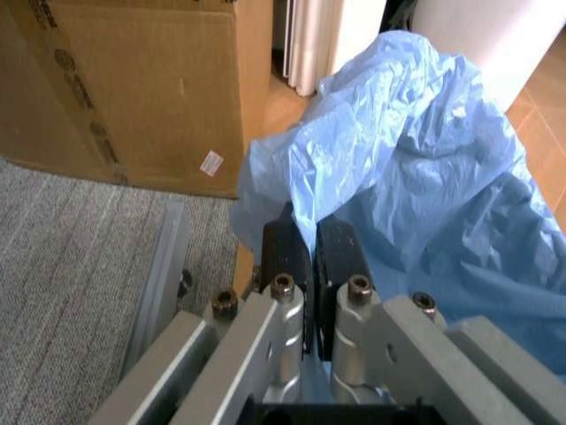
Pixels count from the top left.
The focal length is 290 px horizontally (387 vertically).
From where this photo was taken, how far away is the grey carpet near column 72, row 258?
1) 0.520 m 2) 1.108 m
1
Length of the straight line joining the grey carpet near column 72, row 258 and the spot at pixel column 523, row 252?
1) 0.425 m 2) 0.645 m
2
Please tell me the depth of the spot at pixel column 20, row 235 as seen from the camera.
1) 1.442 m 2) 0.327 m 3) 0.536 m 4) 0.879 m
3
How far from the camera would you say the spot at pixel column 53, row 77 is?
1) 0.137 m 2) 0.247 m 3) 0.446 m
3
